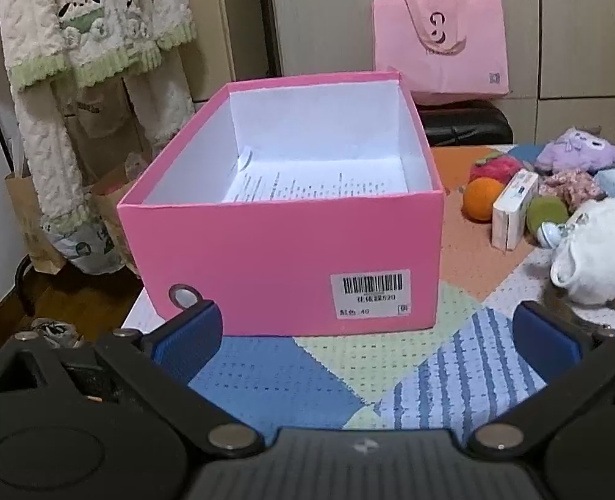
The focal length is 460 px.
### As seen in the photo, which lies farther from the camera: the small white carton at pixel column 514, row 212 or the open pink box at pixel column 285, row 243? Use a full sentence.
Looking at the small white carton at pixel column 514, row 212 and the open pink box at pixel column 285, row 243, the one further back is the small white carton.

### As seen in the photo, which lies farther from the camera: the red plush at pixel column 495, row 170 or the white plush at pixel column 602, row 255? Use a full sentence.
Looking at the red plush at pixel column 495, row 170 and the white plush at pixel column 602, row 255, the one further back is the red plush.

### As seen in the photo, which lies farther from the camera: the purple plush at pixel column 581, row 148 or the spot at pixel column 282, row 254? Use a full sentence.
Looking at the purple plush at pixel column 581, row 148 and the spot at pixel column 282, row 254, the one further back is the purple plush at pixel column 581, row 148.

